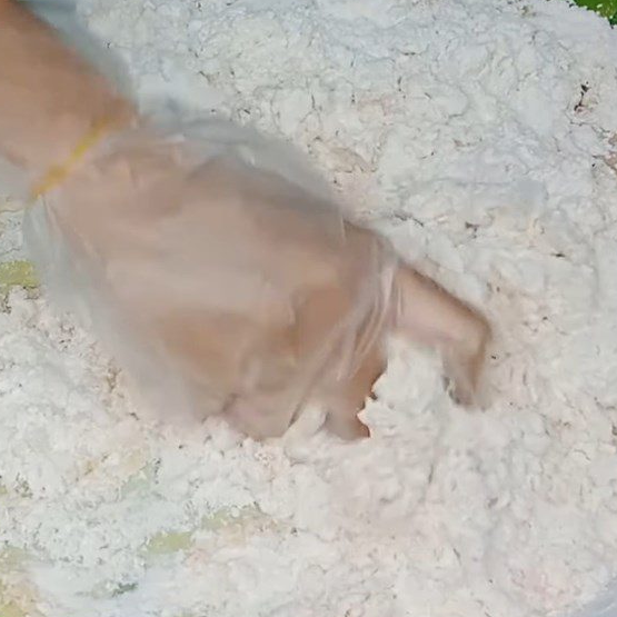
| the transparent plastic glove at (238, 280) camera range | 0.57 metres. |
